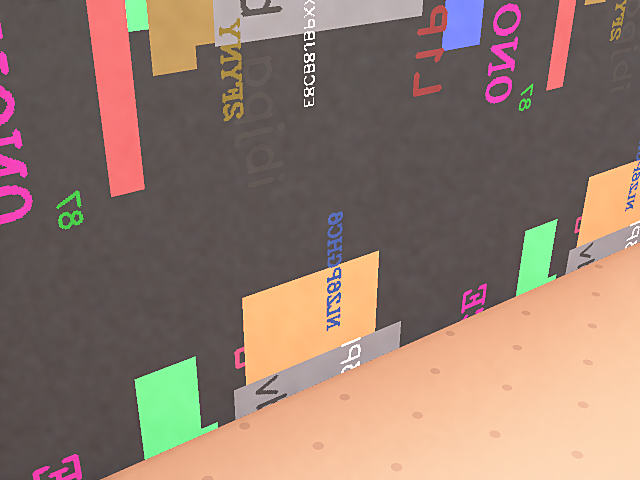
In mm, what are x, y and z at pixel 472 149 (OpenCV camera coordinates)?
(41, -24, 206)

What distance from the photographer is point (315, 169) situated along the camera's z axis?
177mm

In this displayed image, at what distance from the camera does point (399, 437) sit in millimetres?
189

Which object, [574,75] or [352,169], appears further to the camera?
[574,75]

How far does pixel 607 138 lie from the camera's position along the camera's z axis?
242 mm

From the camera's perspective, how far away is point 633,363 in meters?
0.216

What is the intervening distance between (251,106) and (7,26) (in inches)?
1.99

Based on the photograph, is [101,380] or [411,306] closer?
[101,380]

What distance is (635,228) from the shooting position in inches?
10.81

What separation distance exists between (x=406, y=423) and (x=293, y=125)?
0.080 metres

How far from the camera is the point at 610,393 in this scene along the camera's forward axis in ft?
0.671

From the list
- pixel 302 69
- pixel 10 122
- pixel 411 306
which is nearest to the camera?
pixel 10 122

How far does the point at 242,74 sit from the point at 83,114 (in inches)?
1.31

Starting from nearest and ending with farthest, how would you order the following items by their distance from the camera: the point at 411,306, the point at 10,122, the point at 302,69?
the point at 10,122
the point at 302,69
the point at 411,306

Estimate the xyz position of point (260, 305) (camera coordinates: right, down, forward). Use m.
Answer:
(-0.014, 0.016, 0.183)

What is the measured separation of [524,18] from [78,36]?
0.382ft

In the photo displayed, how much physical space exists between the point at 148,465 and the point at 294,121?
3.40 inches

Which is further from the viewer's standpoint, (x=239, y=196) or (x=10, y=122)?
(x=239, y=196)

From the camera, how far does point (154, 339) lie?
16.8cm

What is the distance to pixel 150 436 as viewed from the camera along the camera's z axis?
17.8cm

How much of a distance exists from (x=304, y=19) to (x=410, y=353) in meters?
0.103

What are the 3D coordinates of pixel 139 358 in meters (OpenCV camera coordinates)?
(-0.039, 0.026, 0.168)

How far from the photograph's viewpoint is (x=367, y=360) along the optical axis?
214 millimetres
